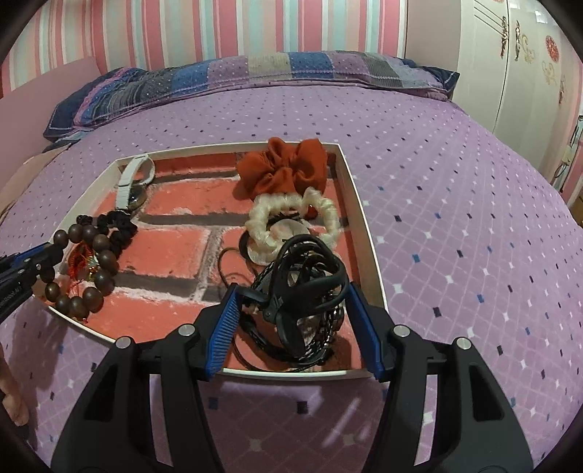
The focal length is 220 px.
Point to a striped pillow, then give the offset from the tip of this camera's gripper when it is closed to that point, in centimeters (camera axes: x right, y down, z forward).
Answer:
(255, 73), offset (-13.6, -64.7, 57.3)

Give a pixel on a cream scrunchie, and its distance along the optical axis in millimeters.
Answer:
[292, 215], 190 millimeters

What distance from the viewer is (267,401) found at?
104 mm

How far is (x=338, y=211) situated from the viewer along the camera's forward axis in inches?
8.45

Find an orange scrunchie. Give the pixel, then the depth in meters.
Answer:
(284, 167), 0.210 meters

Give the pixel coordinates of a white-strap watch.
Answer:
(133, 180)

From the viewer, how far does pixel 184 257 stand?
0.582ft

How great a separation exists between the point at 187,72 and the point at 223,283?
95.7 centimetres

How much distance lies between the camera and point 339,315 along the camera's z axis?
0.397 ft

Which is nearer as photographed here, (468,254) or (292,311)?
(292,311)

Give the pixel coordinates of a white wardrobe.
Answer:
[510,55]

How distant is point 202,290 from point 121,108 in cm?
106.5

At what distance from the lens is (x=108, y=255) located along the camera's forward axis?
0.494 ft

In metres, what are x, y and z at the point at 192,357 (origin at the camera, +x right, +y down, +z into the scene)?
(-0.033, 0.043, 0.062)

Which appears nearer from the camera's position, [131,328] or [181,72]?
[131,328]

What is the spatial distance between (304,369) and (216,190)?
20.3 centimetres

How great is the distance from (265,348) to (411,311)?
0.11m

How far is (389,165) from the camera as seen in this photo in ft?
0.92

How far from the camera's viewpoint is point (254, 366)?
11.9 centimetres

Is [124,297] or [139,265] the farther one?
[139,265]

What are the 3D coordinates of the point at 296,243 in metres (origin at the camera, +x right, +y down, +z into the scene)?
(0.002, 0.005, 0.106)

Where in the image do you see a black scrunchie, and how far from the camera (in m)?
(117, 226), 0.181 m

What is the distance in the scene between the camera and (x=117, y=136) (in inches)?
19.37
